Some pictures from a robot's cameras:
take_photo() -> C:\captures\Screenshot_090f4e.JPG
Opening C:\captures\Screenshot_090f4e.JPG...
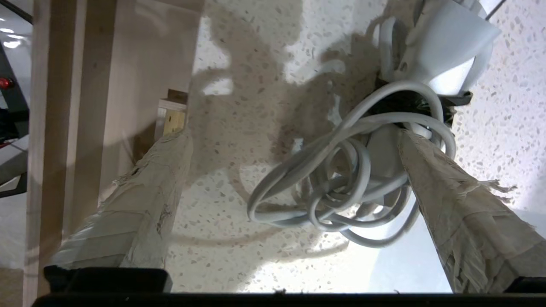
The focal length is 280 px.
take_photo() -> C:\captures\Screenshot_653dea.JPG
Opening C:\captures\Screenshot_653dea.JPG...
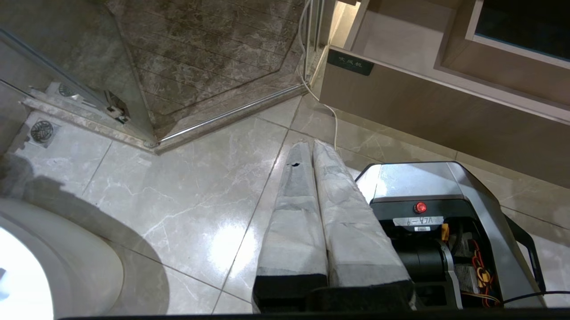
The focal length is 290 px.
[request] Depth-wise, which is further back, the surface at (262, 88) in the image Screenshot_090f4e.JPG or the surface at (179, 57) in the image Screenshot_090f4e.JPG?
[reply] the surface at (179, 57) in the image Screenshot_090f4e.JPG
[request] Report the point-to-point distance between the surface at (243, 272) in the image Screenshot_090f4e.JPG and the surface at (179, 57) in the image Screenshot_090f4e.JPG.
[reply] 61.2 cm
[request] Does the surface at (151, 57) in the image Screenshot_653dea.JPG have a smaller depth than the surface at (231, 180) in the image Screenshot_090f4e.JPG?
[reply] no
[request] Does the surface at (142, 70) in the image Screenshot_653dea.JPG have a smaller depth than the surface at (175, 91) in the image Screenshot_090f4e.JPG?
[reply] no
